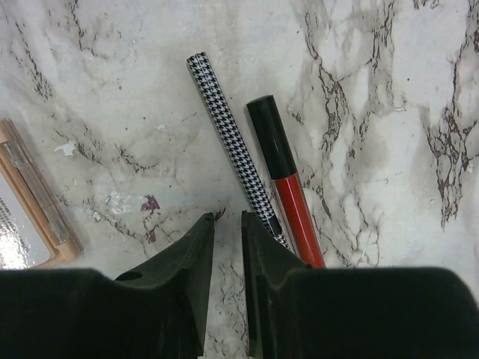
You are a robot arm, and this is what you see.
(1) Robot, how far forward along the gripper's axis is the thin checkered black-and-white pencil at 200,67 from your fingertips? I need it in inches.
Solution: 1.6 in
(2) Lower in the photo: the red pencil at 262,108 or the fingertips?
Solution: the fingertips
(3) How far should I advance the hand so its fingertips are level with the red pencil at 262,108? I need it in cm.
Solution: 3.0 cm
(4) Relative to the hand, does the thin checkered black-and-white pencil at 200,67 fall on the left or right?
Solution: left
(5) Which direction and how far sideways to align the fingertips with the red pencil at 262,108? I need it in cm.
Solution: 1.5 cm to the right
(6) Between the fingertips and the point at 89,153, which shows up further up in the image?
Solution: the point at 89,153
